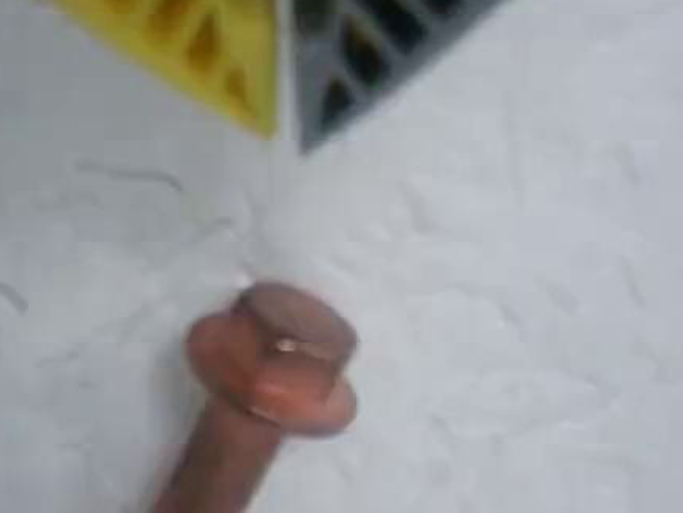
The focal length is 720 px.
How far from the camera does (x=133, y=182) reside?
14.7 cm

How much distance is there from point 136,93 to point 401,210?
6.0cm

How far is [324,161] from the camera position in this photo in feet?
0.49

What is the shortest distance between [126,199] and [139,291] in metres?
0.02

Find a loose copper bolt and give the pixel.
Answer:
(251, 419)

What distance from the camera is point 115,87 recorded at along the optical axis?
5.69 inches

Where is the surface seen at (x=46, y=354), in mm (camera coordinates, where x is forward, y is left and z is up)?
(150, 64, -21)

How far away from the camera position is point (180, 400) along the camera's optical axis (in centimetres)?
15.4

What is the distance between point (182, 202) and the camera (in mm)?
149

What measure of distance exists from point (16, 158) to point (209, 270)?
0.05 meters

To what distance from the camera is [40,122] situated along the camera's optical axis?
14.4cm

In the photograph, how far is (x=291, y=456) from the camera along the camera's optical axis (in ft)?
0.53

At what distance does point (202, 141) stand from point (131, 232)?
0.080ft

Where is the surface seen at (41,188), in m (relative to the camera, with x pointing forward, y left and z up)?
(0.145, 0.063, 0.014)

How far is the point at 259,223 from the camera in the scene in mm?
151
